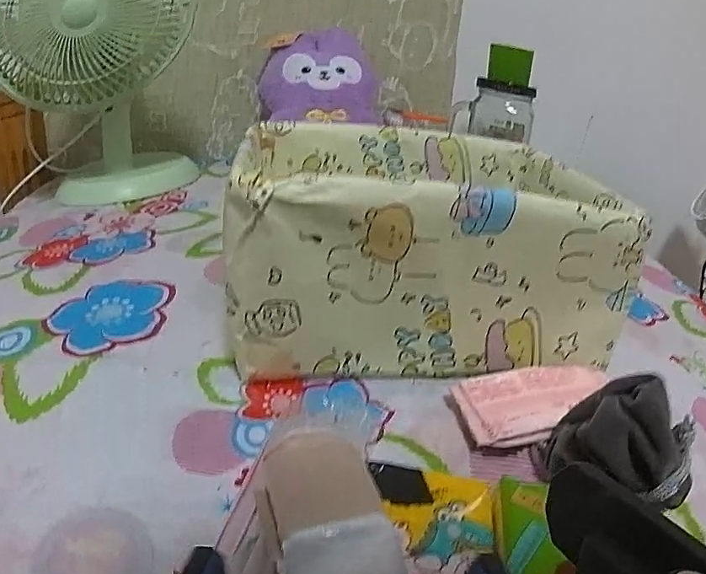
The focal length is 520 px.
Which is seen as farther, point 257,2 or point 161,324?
point 257,2

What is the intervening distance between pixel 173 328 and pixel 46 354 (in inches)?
2.97

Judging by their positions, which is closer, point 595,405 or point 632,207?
point 595,405

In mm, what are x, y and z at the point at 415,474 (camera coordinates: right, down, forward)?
(21, 62, 163)

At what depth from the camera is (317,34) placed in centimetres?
62.1

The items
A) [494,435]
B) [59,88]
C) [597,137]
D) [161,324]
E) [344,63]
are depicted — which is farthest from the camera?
[597,137]

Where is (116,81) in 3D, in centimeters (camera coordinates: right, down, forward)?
(-22.1, -21.4, 44.2)

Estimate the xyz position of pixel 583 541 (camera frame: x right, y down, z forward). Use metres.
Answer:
(0.044, 0.044, 0.081)

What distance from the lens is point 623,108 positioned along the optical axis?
2.364 feet

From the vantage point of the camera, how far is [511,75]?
21.98 inches

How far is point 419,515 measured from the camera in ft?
0.482

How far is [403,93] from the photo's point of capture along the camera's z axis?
0.687 metres

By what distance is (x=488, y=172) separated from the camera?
354mm

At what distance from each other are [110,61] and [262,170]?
24.3cm

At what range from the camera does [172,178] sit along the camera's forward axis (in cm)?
55.3

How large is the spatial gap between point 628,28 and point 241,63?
0.575 m

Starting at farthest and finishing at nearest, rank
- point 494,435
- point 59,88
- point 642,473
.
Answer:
point 59,88 > point 494,435 > point 642,473

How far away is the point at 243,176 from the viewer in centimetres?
19.4

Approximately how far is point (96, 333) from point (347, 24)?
0.543m

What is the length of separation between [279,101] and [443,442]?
480 mm

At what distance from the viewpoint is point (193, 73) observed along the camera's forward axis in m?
0.635

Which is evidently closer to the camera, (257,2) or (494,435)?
(494,435)

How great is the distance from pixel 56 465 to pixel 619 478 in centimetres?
22.5
